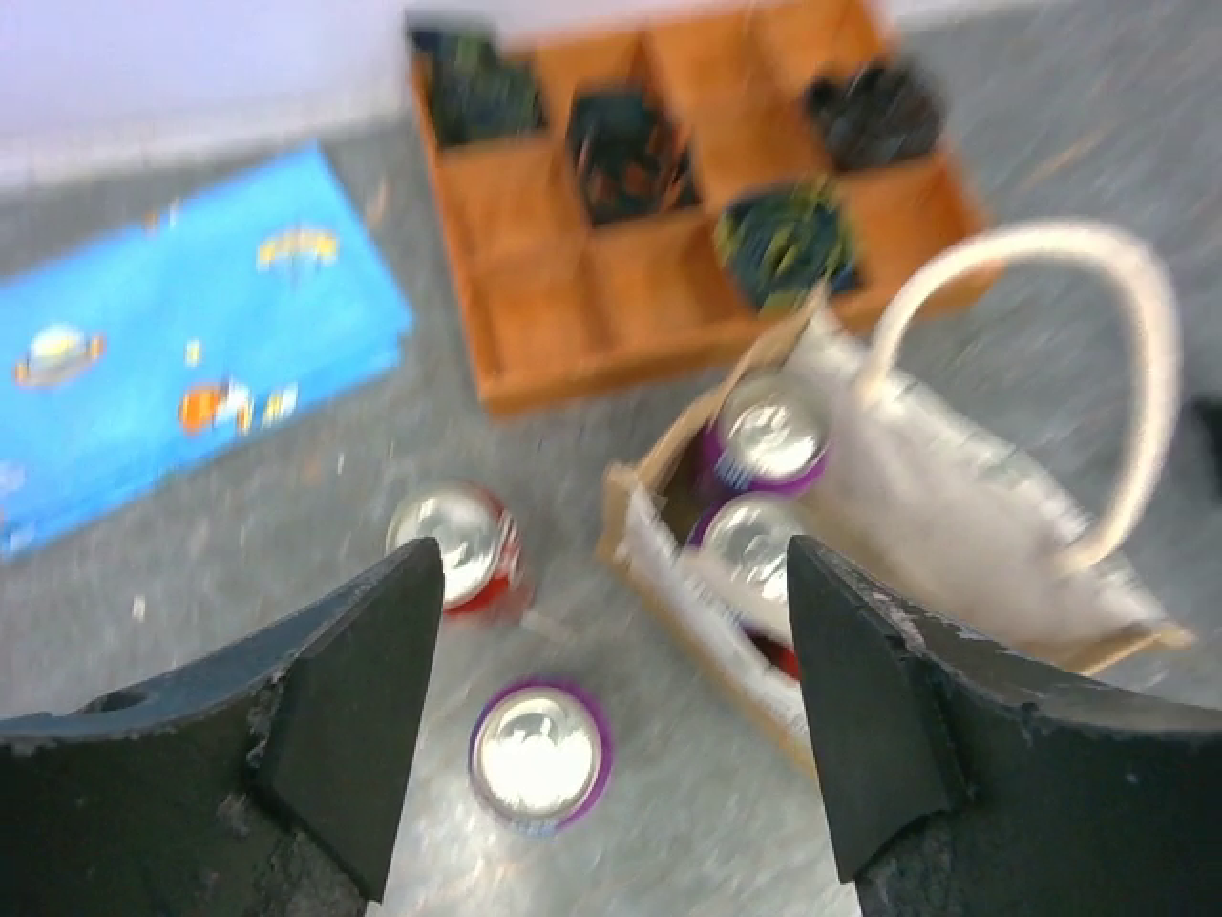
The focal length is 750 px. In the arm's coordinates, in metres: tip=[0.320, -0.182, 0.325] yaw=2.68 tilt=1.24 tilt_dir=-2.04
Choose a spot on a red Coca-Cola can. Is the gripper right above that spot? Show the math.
Red Coca-Cola can: at (489, 587)
Where the gripper would land: (608, 678)
Error right in the image ~ -0.055 m
Error up in the image ~ 0.033 m
Image right, in the arm's axes = (cos(yaw), sin(yaw)) = (cos(2.68), sin(2.68)) = (-0.895, 0.445)
Image up, in the arm's axes = (-sin(yaw), cos(yaw)) = (-0.445, -0.895)
Move = error right * image right + error up * image up = -0.055 * (-0.895, 0.445) + 0.033 * (-0.445, -0.895) = (0.035, -0.054) m
New position = tip + move = (0.320, -0.182) + (0.035, -0.054) = (0.355, -0.236) m
Distance to move = sqrt(0.035**2 + (-0.054)**2) = 0.064 m
Lined up (within 0.02 m)? 0.064 >= 0.02, so no
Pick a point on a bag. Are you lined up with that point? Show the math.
Bag: at (940, 507)
Where the gripper would land: (608, 678)
Error right in the image ~ 0.172 m
Error up in the image ~ 0.077 m
Image right, in the arm's axes = (cos(yaw), sin(yaw)) = (cos(2.68), sin(2.68)) = (-0.895, 0.445)
Image up, in the arm's axes = (-sin(yaw), cos(yaw)) = (-0.445, -0.895)
Move = error right * image right + error up * image up = 0.172 * (-0.895, 0.445) + 0.077 * (-0.445, -0.895) = (-0.188, 0.008) m
New position = tip + move = (0.320, -0.182) + (-0.188, 0.008) = (0.132, -0.174) m
Distance to move = sqrt((-0.188)**2 + 0.008**2) = 0.188 m
Lined up (within 0.02 m)? 0.188 >= 0.02, so no
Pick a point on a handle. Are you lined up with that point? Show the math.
Handle: at (1121, 258)
Where the gripper would land: (608, 678)
Error right in the image ~ 0.172 m
Error up in the image ~ 0.114 m
Image right, in the arm's axes = (cos(yaw), sin(yaw)) = (cos(2.68), sin(2.68)) = (-0.895, 0.445)
Image up, in the arm's axes = (-sin(yaw), cos(yaw)) = (-0.445, -0.895)
Move = error right * image right + error up * image up = 0.172 * (-0.895, 0.445) + 0.114 * (-0.445, -0.895) = (-0.205, -0.025) m
New position = tip + move = (0.320, -0.182) + (-0.205, -0.025) = (0.115, -0.207) m
Distance to move = sqrt((-0.205)**2 + (-0.025)**2) = 0.207 m
Lined up (within 0.02 m)? 0.207 >= 0.02, so no
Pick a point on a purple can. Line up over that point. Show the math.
Purple can: at (766, 440)
Where the gripper would land: (608, 678)
Error right in the image ~ 0.078 m
Error up in the image ~ 0.102 m
Image right, in the arm's axes = (cos(yaw), sin(yaw)) = (cos(2.68), sin(2.68)) = (-0.895, 0.445)
Image up, in the arm's axes = (-sin(yaw), cos(yaw)) = (-0.445, -0.895)
Move = error right * image right + error up * image up = 0.078 * (-0.895, 0.445) + 0.102 * (-0.445, -0.895) = (-0.115, -0.057) m
New position = tip + move = (0.320, -0.182) + (-0.115, -0.057) = (0.205, -0.239) m
Distance to move = sqrt((-0.115)**2 + (-0.057)**2) = 0.128 m
Already lined up (within 0.02 m)? 0.128 >= 0.02, so no
